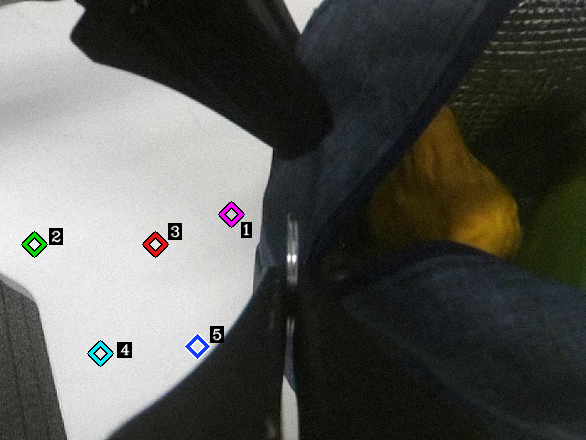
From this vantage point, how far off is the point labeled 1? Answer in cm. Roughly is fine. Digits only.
35
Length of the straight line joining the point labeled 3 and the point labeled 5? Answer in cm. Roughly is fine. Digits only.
9
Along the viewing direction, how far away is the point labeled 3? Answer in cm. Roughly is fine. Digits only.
33
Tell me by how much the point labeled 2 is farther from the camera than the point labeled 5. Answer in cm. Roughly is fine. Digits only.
5
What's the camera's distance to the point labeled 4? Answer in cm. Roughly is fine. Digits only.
27
